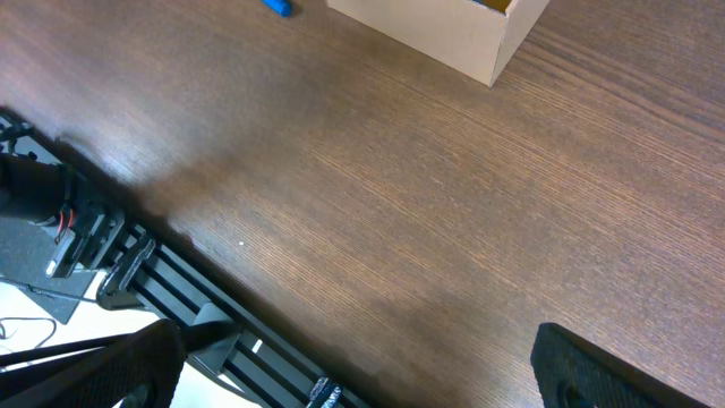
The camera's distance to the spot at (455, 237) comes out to 13 inches.
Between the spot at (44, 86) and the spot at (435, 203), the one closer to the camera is the spot at (435, 203).
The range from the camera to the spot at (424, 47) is 14 inches.
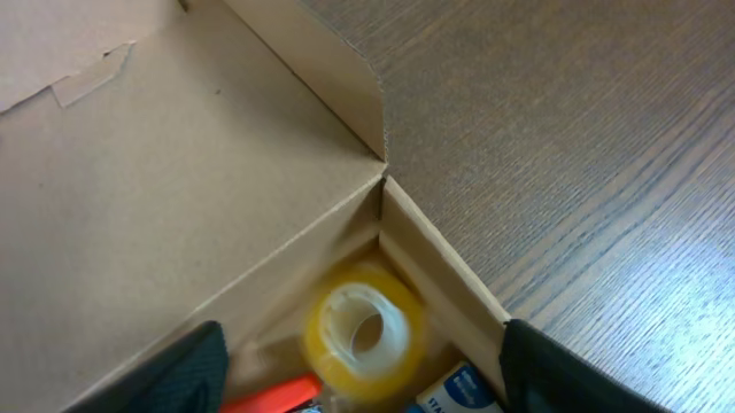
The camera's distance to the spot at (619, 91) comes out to 9 inches.
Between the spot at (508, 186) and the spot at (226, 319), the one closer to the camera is the spot at (226, 319).
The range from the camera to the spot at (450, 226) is 8 inches.
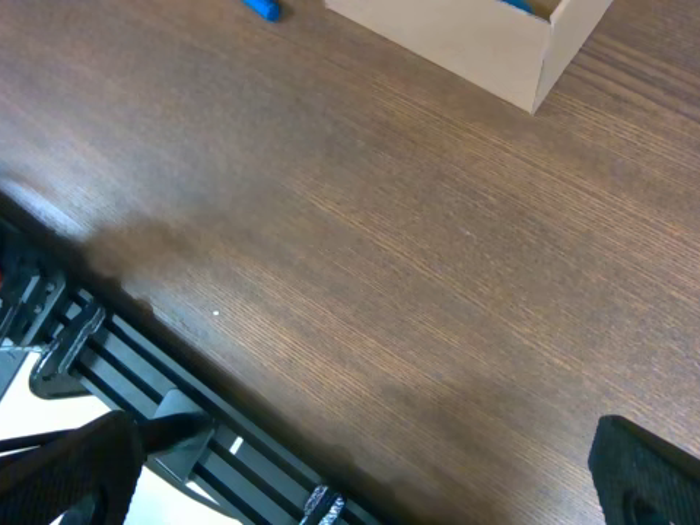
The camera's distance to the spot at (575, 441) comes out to 11 inches.
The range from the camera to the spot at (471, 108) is 13 inches.
